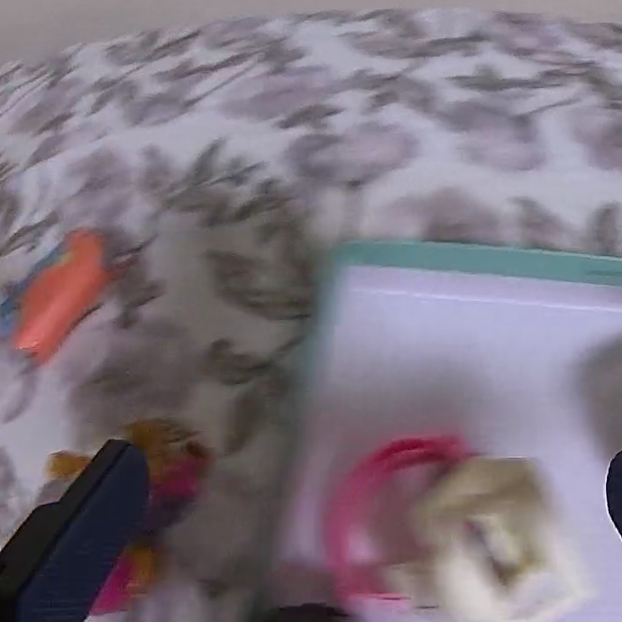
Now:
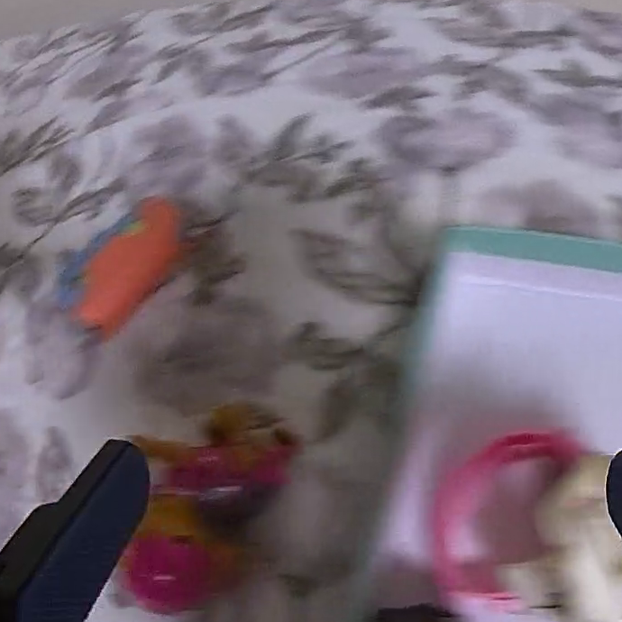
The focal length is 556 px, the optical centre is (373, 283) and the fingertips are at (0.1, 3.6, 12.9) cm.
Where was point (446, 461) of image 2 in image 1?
[339, 469]
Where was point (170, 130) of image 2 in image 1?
[100, 161]
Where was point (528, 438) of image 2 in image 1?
[416, 443]
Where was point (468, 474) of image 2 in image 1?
[359, 480]
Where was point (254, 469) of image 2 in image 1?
[167, 480]
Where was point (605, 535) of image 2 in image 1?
[492, 536]
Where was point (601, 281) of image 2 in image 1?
[498, 285]
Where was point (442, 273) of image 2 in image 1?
[335, 287]
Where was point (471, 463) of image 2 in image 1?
[360, 470]
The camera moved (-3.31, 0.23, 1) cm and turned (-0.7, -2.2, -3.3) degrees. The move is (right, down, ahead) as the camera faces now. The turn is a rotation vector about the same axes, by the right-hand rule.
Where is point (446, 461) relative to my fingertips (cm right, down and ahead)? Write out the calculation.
Match in image 1: (339, 469)
Lens distortion: small
With the camera's turn undone = (339, 469) rotated by (0.7, 2.2, 3.3) degrees = (350, 459)
Parallax in x = 350 - 446 = -96 px
Pixels from centre = 350 - 373 = -23 px
Depth = (focal length · move right - pixels from centre · move ahead) / parallax = (556 · (-3.31) - (-23) · 1) / (-96) = (-1840.36 - (-23)) / (-96) = -1817.36 / (-96) = 18.9 cm
Right of the camera ≈ 2.6 cm
Down from the camera ≈ 6.4 cm
From the fingertips = (right, down, depth) - fingertips = (2.6, 6.4, 18.9) - (0.1, 3.6, 12.9) = (2.5, 2.8, 6.0) cm
Would the fingertips close on that exact spot? no
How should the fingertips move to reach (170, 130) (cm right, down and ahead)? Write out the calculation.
Match in image 1: (100, 161)
Lens distortion: too large to triangulate
Estimated depth ≈ 30.5 cm
Right of the camera ≈ -12.0 cm
Down from the camera ≈ -9.1 cm
From the fingertips = (right, down, depth) - fingertips = (-12.0, -9.1, 30.5) - (0.1, 3.6, 12.9) = (-12.1, -12.7, 17.6) cm
Would the fingertips close on that exact spot? no
